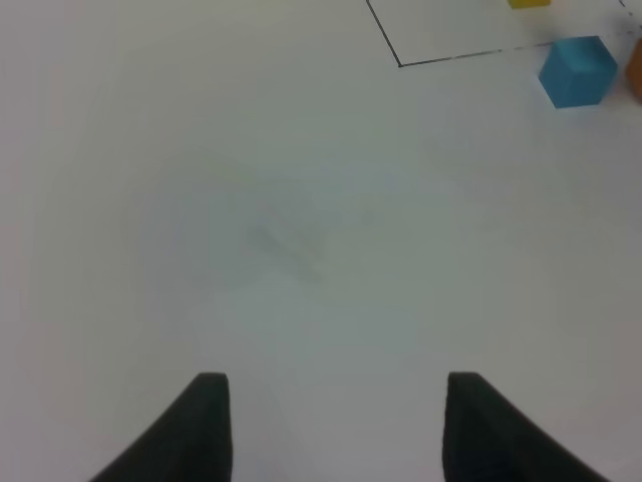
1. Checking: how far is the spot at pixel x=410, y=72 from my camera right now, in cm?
Approx. 52.6 cm.
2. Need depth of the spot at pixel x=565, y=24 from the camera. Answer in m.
Approx. 0.566 m.
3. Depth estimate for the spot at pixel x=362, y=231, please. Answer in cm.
Approx. 43.2 cm.
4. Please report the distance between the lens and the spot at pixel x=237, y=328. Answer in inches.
Approx. 15.3 in.
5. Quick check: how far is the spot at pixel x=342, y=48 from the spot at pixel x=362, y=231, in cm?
Approx. 19.6 cm.
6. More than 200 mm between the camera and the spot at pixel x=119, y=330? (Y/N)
Y.
